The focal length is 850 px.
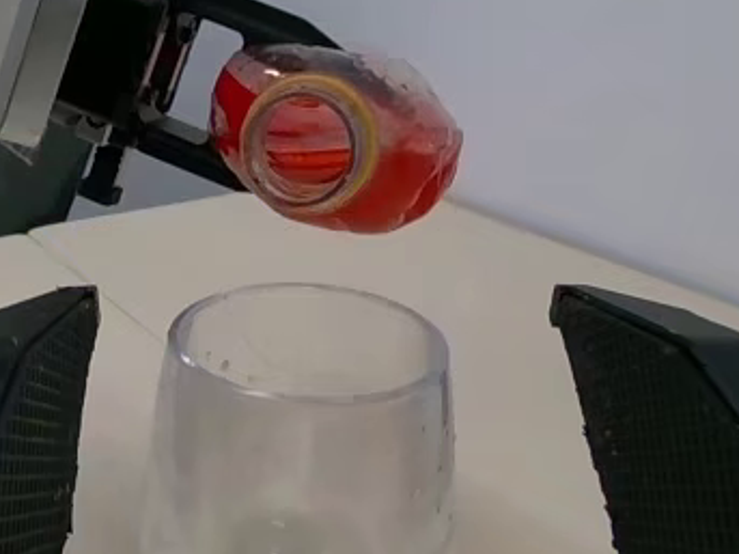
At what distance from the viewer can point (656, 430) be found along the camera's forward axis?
0.09 metres

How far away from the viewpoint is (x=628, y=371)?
0.296ft

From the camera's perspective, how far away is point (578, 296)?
0.10m

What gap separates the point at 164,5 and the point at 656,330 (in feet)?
0.56

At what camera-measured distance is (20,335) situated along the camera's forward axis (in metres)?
0.08

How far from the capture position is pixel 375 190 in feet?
0.65

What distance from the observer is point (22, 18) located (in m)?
0.19

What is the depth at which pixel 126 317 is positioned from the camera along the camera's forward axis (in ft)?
1.87

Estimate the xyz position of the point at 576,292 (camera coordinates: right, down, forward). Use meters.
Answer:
(0.024, 0.002, 0.105)

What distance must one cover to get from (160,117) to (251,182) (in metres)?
0.05

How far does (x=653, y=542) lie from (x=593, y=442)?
16 mm

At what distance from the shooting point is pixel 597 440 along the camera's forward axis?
0.323 ft

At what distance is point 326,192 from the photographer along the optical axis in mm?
196

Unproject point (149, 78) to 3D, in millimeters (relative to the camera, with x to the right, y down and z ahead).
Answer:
(-59, -54, 223)

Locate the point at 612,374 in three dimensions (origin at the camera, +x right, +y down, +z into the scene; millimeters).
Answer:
(25, 10, 94)
